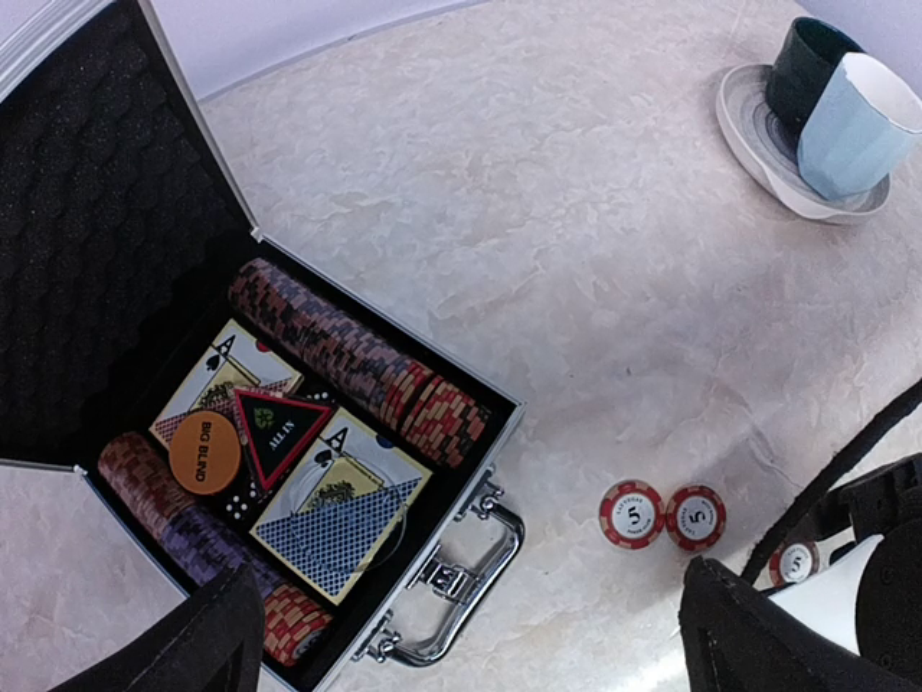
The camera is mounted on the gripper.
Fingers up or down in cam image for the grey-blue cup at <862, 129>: up
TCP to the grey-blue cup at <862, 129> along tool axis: 9.3in
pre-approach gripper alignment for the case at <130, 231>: 6.7in to the left; 1.7in up
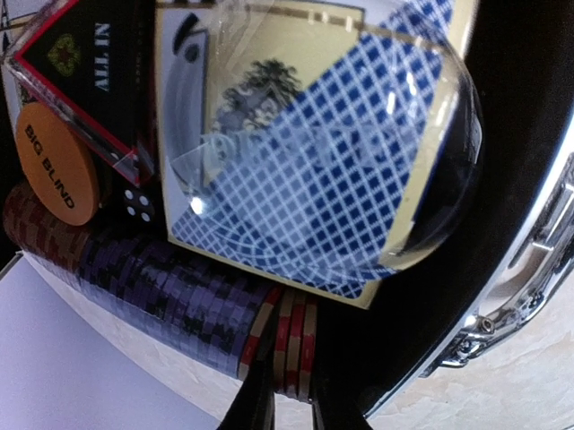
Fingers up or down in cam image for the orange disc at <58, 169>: up
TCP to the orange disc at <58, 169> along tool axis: 0.9in
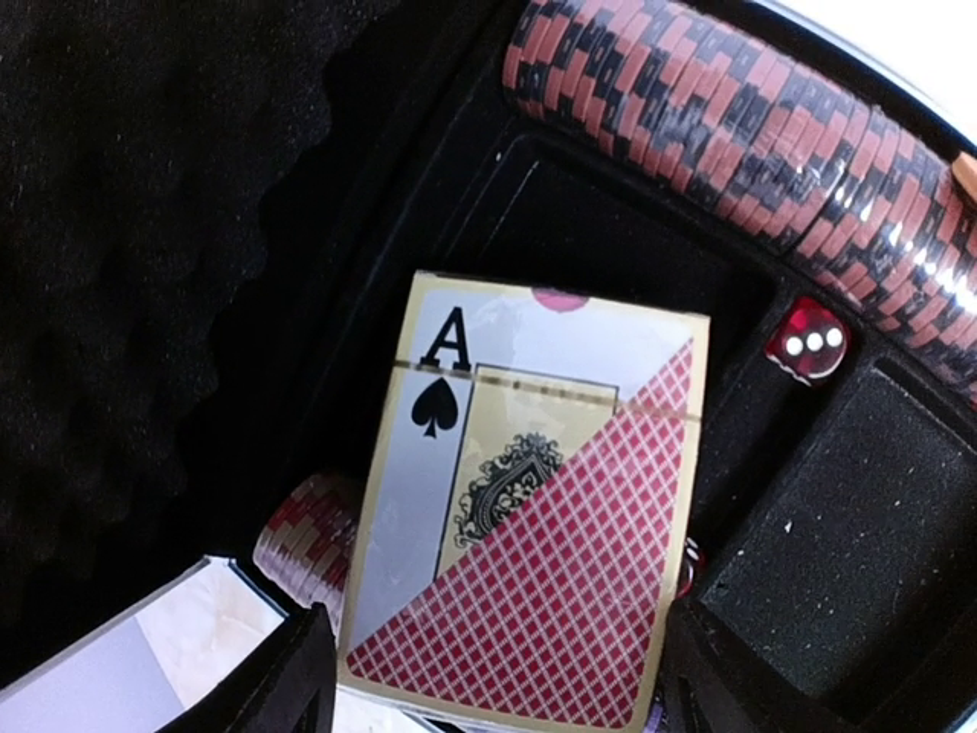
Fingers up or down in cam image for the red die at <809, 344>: up
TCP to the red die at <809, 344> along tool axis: 1.2in
